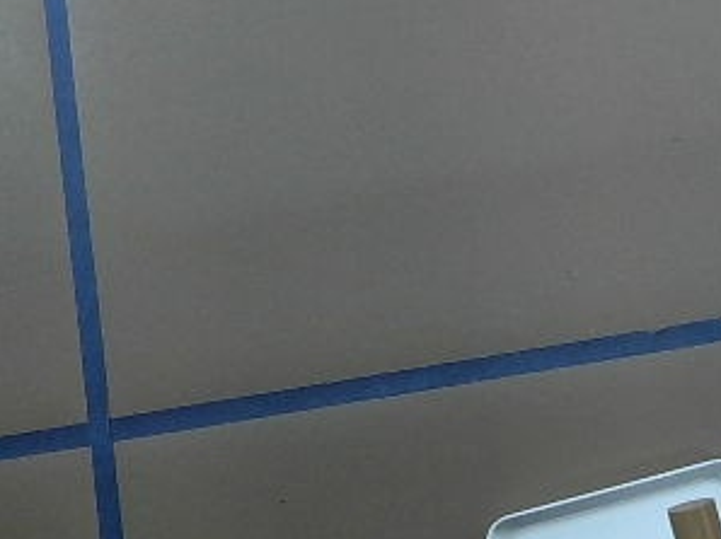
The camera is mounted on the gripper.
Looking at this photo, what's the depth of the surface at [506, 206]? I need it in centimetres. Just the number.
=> 46.5
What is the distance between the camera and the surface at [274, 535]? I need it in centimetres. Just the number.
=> 46.6
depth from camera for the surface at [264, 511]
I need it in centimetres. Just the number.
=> 46.8
